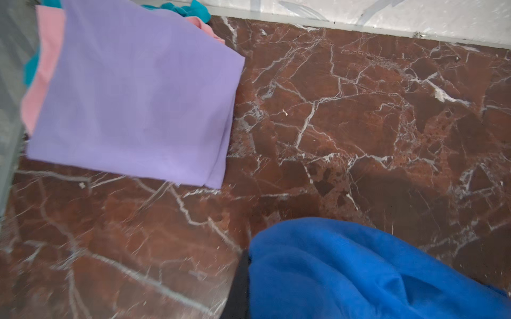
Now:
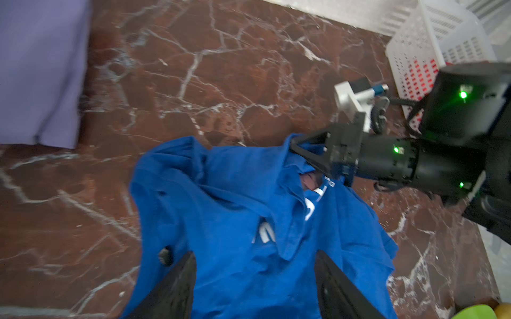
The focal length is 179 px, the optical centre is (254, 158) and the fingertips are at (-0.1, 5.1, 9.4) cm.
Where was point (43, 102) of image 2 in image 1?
[211, 158]
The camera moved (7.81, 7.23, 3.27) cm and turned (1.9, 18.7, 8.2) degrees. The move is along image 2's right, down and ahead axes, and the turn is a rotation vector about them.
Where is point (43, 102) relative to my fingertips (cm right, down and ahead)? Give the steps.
Match in image 1: (211, 158)
Lens distortion: small
With the camera's turn undone = (211, 158) rotated by (-1.9, -18.7, -8.2) degrees = (142, 176)
Shift in x = 142 - 43 = 99 px
Pixels from centre = 142 - 254 = -112 px
Depth = (focal length × move right - pixels from centre × move ahead) / shift = (179 × 7.81 - (-112) × 3.27) / 99 = (1397.99 - (-366.24)) / 99 = 1764.23 / 99 = 17.8 cm
Right of the camera ≈ -21.1 cm
Down from the camera ≈ -5.3 cm
From the fingertips = (right, down, depth) - fingertips = (-21.1, -5.3, 17.8) - (-0.1, 5.1, 9.4) = (-21.0, -10.4, 8.4) cm
Would the fingertips close on that exact spot? no
